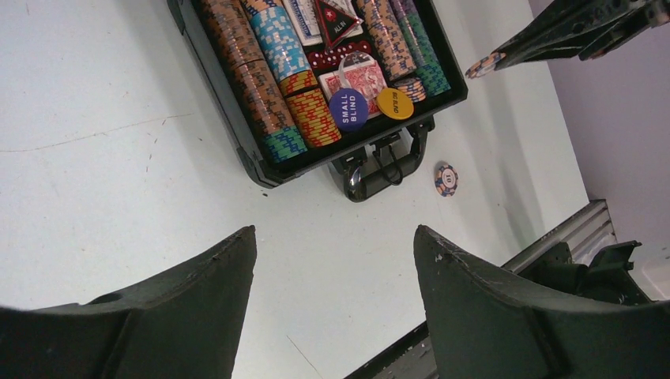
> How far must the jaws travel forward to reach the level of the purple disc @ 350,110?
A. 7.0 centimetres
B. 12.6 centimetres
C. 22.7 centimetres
C.
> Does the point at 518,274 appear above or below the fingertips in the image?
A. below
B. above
A.
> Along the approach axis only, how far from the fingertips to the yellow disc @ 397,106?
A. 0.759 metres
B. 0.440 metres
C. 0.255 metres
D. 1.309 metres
C.
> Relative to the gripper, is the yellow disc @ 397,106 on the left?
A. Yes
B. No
B.
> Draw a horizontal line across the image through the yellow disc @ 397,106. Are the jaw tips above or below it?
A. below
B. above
A.
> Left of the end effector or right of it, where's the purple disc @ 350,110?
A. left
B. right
B.
